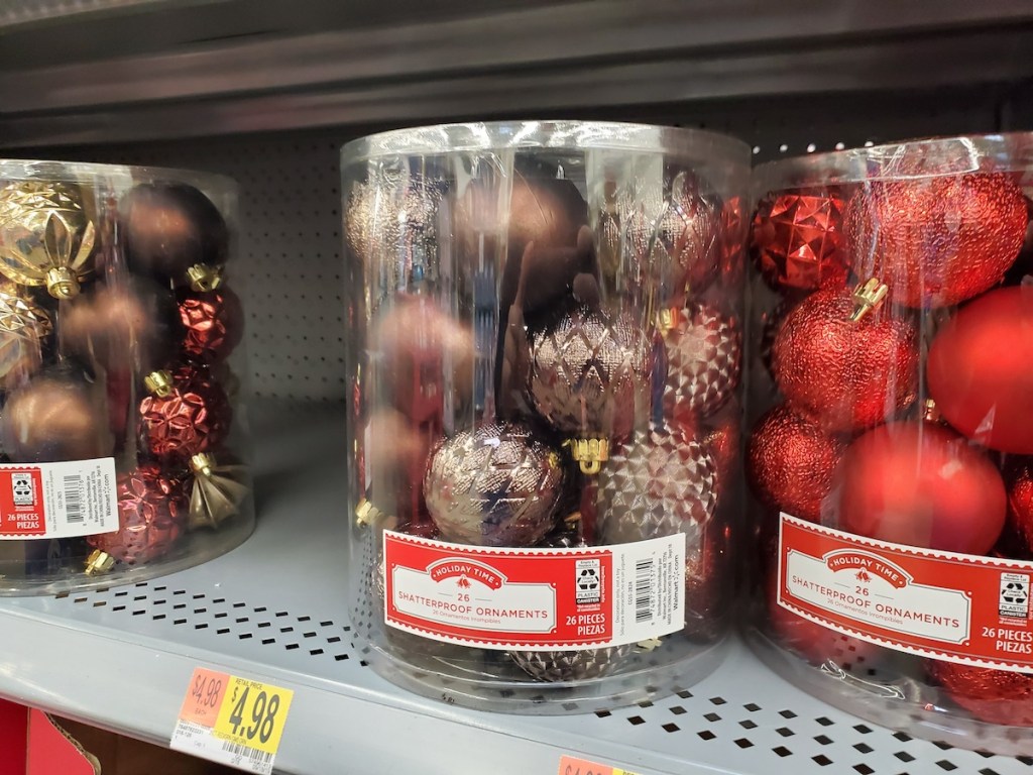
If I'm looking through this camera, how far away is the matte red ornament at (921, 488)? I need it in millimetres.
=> 434 mm
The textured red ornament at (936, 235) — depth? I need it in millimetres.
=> 434 mm
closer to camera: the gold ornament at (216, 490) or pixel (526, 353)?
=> pixel (526, 353)
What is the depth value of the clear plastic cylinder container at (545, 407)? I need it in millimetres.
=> 454 mm
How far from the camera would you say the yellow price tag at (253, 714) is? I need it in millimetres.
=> 476 mm
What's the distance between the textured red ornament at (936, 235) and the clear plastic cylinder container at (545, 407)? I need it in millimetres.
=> 168 mm
